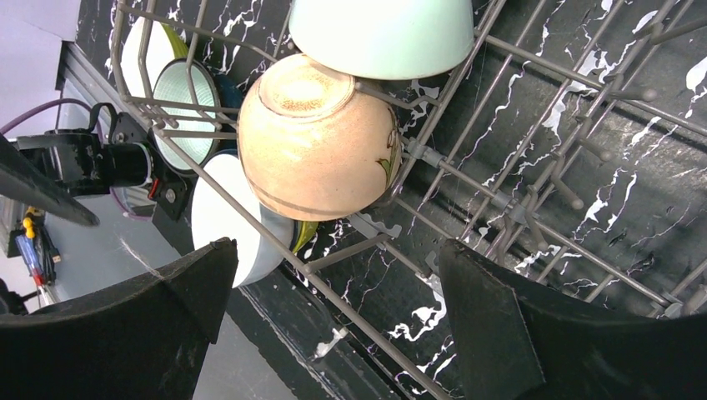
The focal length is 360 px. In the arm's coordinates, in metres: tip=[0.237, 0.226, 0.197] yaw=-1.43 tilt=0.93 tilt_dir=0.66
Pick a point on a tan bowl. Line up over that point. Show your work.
Tan bowl: pixel (320, 150)
Going straight down, the gripper lands at: (462, 205)
Gap right in the picture ≈ -0.041 m
Gap up in the picture ≈ 0.041 m
Picture right, in the arm's axes = (cos(yaw), sin(yaw)) = (cos(-1.43), sin(-1.43)) = (0.140, -0.990)
Picture up, in the arm's axes = (-sin(yaw), cos(yaw)) = (0.990, 0.140)
Move = gap right × picture right + gap up × picture up = -0.041 × (0.140, -0.990) + 0.041 × (0.990, 0.140) = (0.035, 0.046) m
Target = tip + move = (0.237, 0.226) + (0.035, 0.046) = (0.272, 0.272) m
Length of the move = √(0.035² + 0.046²) = 0.058 m
Lined up already (within 0.02 m)? 0.058 ≥ 0.02, so no
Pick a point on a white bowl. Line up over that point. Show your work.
White bowl: pixel (217, 220)
Going straight down, the gripper lands at: (462, 205)
Gap right in the picture ≈ -0.196 m
Gap up in the picture ≈ -0.017 m
Picture right, in the arm's axes = (cos(yaw), sin(yaw)) = (cos(-1.43), sin(-1.43)) = (0.140, -0.990)
Picture up, in the arm's axes = (-sin(yaw), cos(yaw)) = (0.990, 0.140)
Move = gap right × picture right + gap up × picture up = -0.196 × (0.140, -0.990) + (-0.017) × (0.990, 0.140) = (-0.044, 0.192) m
Target = tip + move = (0.237, 0.226) + (-0.044, 0.192) = (0.193, 0.418) m
Length of the move = √((-0.044)² + 0.192²) = 0.197 m
Lined up already (within 0.02 m)? 0.197 ≥ 0.02, so no
